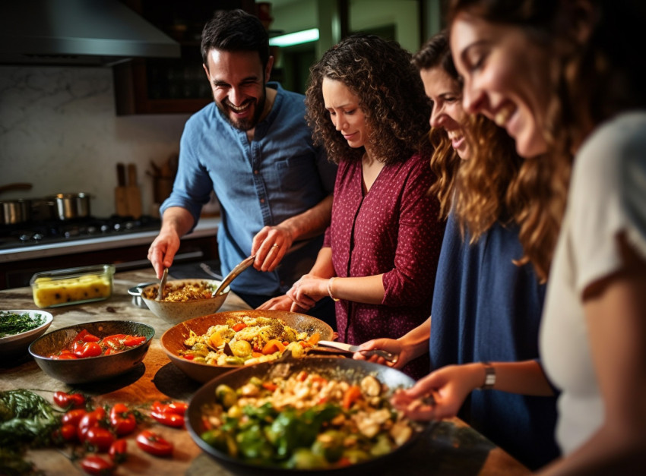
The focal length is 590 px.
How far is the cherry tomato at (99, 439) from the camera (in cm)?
120.1
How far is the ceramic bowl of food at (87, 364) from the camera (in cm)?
157.1
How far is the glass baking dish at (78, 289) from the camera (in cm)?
231.1
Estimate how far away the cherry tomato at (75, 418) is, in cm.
129.8
